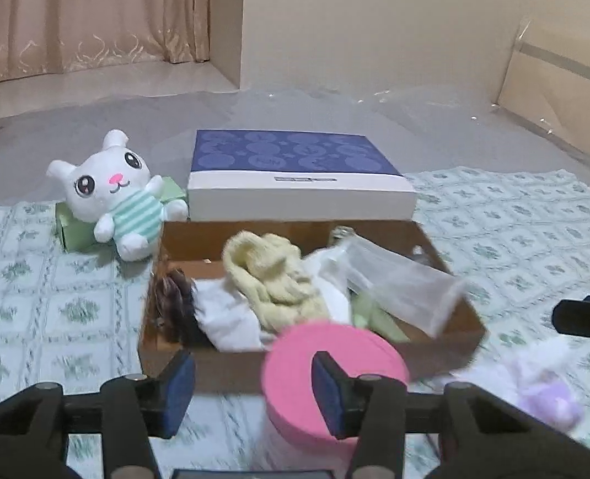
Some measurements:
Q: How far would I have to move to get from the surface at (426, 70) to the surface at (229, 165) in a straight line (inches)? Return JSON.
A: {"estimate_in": 49.2}
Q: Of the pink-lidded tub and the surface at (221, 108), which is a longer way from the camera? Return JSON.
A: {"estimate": "surface at (221, 108)"}
